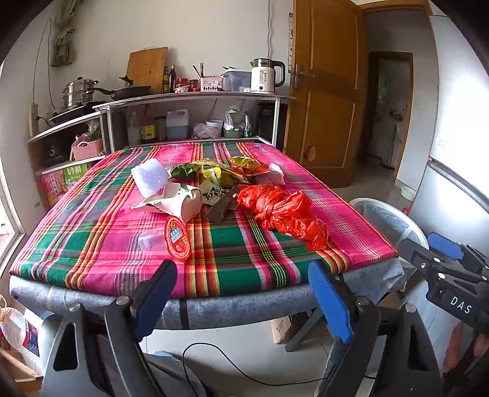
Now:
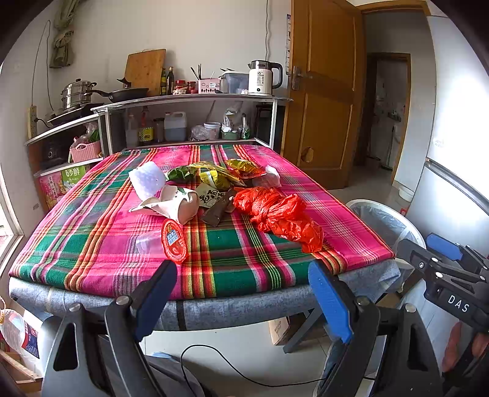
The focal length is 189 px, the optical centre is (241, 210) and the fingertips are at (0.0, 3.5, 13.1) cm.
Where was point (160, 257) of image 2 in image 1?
[163, 254]
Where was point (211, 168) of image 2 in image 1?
[214, 165]
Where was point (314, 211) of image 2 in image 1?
[318, 209]
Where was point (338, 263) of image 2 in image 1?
[343, 261]
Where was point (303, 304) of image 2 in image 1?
[307, 302]
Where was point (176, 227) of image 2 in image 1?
[179, 224]
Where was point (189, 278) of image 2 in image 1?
[193, 276]
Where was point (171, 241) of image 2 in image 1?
[175, 239]
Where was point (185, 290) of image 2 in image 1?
[189, 288]
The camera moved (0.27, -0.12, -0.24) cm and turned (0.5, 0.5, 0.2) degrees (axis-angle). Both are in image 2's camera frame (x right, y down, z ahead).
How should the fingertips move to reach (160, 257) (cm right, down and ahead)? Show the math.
In image 1: (163, 254)
Lens distortion: small
Without the rotation = (163, 254) rotated by (-0.5, -0.5, -0.2) degrees = (161, 256)
Shift in x = 161 − 160 = 1 px, too small to triangulate
Depth by eye ≈ 18.8 cm
Right of the camera ≈ -8.8 cm
Down from the camera ≈ 5.1 cm
From the fingertips = (right, down, depth) − fingertips = (-8.8, 5.1, 18.8) − (0.0, 3.5, 13.1) = (-8.8, 1.6, 5.7) cm
Between the fingers? no
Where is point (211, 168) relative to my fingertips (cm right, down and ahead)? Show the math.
In image 1: (214, 165)
Lens distortion: small
Without the rotation = (214, 165) rotated by (-0.5, -0.5, -0.2) degrees = (212, 167)
Shift in x = 212 − 211 = 1 px, too small to triangulate
Depth by eye ≈ 29.3 cm
Right of the camera ≈ -4.8 cm
Down from the camera ≈ -6.6 cm
From the fingertips = (right, down, depth) − fingertips = (-4.8, -6.6, 29.3) − (0.0, 3.5, 13.1) = (-4.8, -10.1, 16.2) cm
Between the fingers? no
